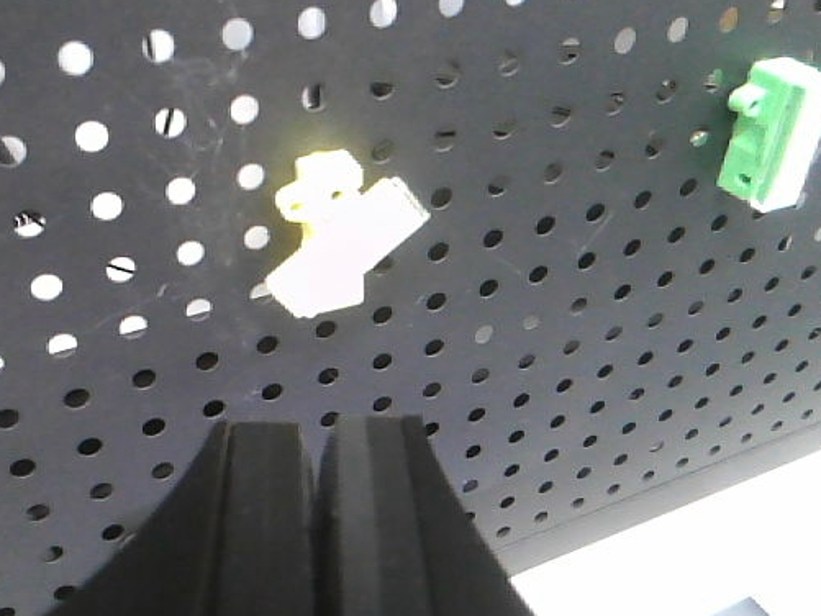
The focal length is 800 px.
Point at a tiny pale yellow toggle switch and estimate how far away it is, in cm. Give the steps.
Position in the image: (351, 226)
Opposite edges: (279, 192), (372, 267)
Apparent size = √((372 - 279)² + (267 - 192)²) = 119 px
Actual size ≈ 2.7 cm
Distance from the camera = focal length × actual size / apparent size = 800 × 2.7 / 119 = 18.2 cm
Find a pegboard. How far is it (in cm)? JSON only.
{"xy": [66, 108], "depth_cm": 15.8}
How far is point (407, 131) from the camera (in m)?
0.188
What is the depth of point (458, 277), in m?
0.217
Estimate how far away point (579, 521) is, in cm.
29.9
